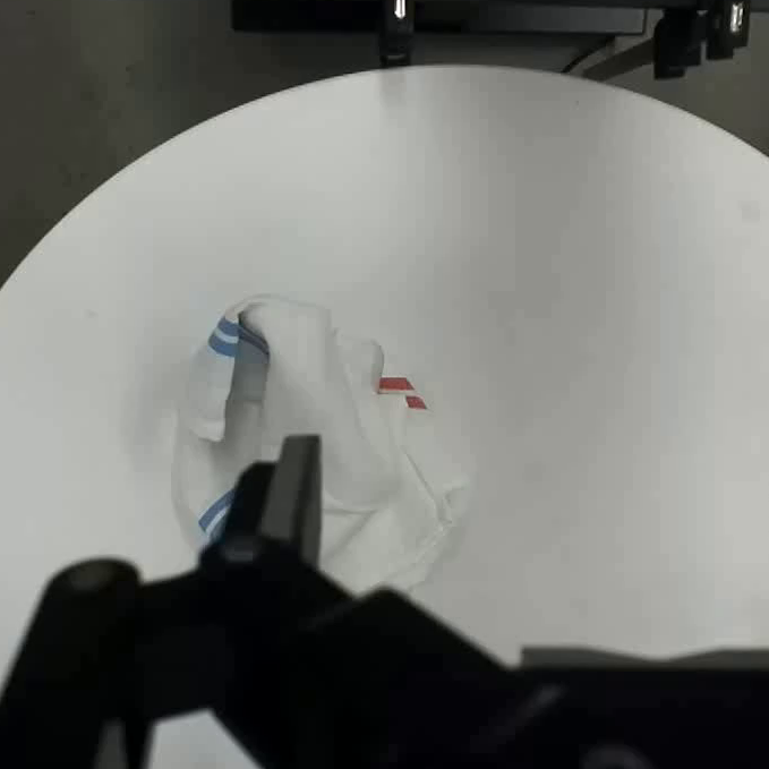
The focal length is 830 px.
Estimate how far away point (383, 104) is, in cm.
62.4
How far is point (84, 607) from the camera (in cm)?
10.1
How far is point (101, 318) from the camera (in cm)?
66.3
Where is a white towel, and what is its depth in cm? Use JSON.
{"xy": [284, 376], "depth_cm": 57.3}
